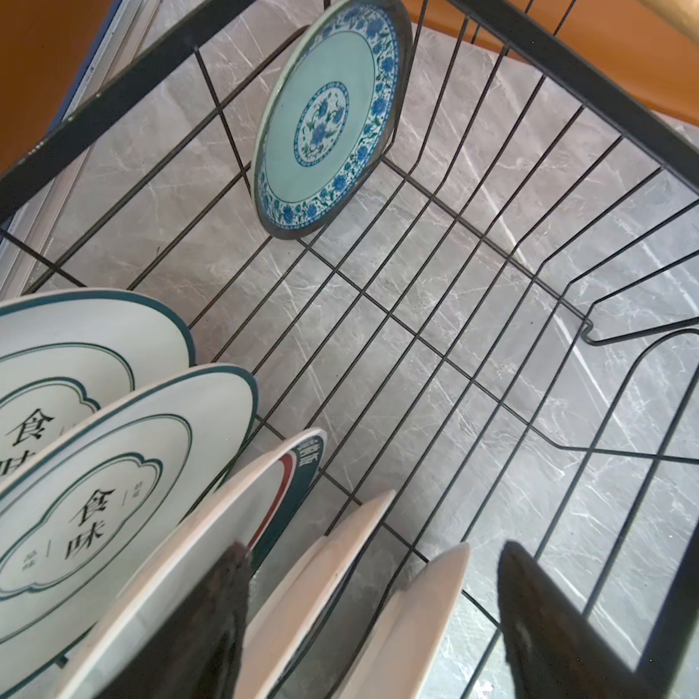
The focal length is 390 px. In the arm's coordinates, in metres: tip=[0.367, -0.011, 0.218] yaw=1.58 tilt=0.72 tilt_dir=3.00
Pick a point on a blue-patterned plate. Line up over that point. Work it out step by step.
Blue-patterned plate: pixel (332, 110)
Spot straight below the gripper: (333, 488)
Offset right in the picture ≈ -0.010 m
Offset up in the picture ≈ 0.227 m
Picture right, in the arm's axes = (cos(yaw), sin(yaw)) = (cos(1.58), sin(1.58)) = (-0.009, 1.000)
Picture up, in the arm's axes = (-sin(yaw), cos(yaw)) = (-1.000, -0.009)
Move = offset right × picture right + offset up × picture up = -0.010 × (-0.009, 1.000) + 0.227 × (-1.000, -0.009) = (-0.227, -0.012) m
Goal = tip + move = (0.367, -0.011) + (-0.227, -0.012) = (0.140, -0.023) m
Distance to move = √((-0.227)² + (-0.012)²) = 0.227 m
Lined up to begin with (within 0.02 m)? 0.227 ≥ 0.02, so no
